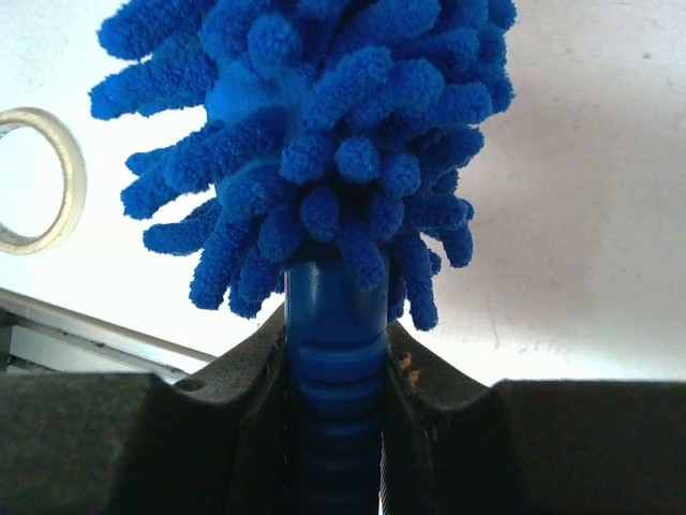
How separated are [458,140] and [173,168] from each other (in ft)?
0.183

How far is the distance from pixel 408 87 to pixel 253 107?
0.091 feet

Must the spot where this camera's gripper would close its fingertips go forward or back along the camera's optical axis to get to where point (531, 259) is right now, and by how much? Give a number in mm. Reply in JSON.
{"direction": "forward", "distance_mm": 67}

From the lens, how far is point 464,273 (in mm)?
225

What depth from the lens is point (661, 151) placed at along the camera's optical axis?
0.655ft

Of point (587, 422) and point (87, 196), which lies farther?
point (87, 196)

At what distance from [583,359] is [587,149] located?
106 mm

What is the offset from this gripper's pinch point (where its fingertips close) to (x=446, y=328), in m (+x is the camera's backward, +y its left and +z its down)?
(-0.080, -0.058, 0.019)

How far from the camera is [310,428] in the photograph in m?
0.095

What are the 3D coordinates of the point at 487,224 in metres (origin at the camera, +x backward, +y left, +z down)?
(-0.220, -0.075, -0.019)

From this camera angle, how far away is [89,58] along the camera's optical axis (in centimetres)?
26.4

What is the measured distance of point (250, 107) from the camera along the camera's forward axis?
76 millimetres

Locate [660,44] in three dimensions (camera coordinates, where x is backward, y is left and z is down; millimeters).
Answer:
(-196, -148, -101)

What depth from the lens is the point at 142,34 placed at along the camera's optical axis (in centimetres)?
6.8

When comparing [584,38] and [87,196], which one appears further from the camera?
[87,196]

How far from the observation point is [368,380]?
9.6 centimetres

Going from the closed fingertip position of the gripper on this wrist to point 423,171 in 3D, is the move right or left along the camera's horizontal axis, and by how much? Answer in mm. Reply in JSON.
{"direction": "right", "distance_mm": 19}

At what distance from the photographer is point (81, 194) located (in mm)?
271

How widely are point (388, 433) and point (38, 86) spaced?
31.7 cm

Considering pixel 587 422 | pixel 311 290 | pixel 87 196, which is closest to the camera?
pixel 587 422

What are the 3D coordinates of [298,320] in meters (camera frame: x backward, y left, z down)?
(-0.094, 0.010, 0.013)

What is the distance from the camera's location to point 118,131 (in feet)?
0.865

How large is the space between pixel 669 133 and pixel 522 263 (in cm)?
8.9

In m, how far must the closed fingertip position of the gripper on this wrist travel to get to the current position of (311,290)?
0.060

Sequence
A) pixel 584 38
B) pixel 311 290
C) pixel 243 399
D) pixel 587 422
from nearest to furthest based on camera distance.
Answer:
pixel 587 422 < pixel 243 399 < pixel 311 290 < pixel 584 38

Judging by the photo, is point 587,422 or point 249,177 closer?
point 587,422

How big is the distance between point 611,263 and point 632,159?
0.051m
